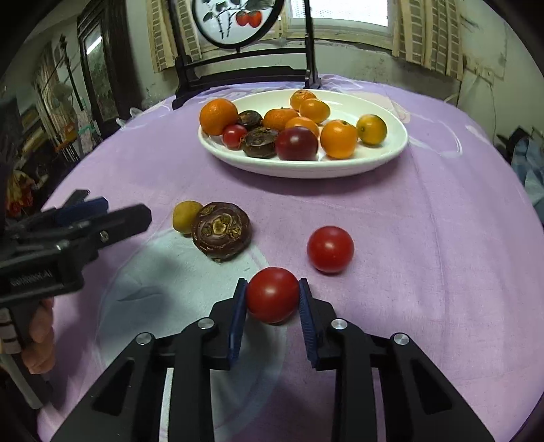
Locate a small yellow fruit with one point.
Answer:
(187, 217)

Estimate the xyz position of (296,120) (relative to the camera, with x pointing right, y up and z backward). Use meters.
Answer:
(0.024, 0.115, -0.194)

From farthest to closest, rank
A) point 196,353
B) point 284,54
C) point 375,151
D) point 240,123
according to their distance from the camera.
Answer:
point 284,54, point 240,123, point 375,151, point 196,353

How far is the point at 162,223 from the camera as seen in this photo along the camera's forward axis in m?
0.175

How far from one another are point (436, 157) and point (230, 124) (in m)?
0.259

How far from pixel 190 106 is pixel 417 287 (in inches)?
20.37

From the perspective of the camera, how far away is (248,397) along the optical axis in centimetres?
8.8

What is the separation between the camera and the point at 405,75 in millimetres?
625

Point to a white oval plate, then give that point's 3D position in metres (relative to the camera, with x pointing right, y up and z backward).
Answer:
(384, 157), at (0.092, 0.061, -0.148)

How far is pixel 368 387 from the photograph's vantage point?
0.045 meters

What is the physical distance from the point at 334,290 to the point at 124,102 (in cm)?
171.0

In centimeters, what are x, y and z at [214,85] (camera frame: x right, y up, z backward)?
(-15.2, 37.8, -43.2)

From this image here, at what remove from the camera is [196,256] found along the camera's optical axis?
0.494 feet

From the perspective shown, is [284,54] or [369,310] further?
[284,54]

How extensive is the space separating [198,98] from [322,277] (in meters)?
0.548

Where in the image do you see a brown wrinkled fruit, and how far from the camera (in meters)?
(221, 230), 0.138 meters

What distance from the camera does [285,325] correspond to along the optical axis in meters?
0.114

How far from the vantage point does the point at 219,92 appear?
1.445ft

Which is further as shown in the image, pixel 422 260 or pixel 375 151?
pixel 375 151

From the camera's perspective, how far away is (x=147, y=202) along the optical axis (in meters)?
0.197

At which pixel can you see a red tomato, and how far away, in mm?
(330, 250), 116 mm
